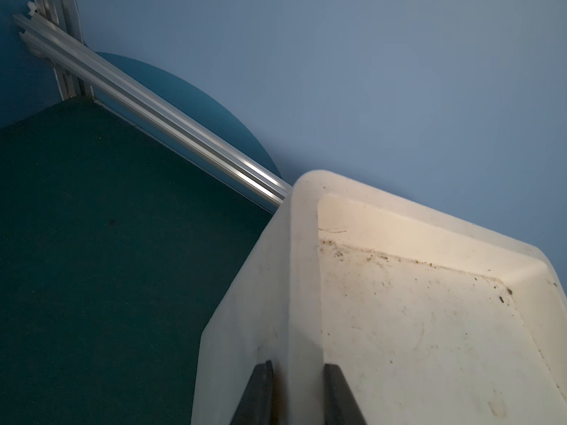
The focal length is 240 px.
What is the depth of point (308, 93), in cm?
32.8
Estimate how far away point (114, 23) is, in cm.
33.5
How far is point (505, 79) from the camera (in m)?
0.257
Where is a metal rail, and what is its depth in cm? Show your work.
Pixel: (44, 37)
Edge pixels: (142, 118), (157, 96)
Apparent span = √((157 − 142)² + (118 − 96)²) = 27 px
Actual span ≈ 3.8 cm
Depth = focal length × actual span / apparent span = 240 × 3.8 / 27 = 33.8 cm
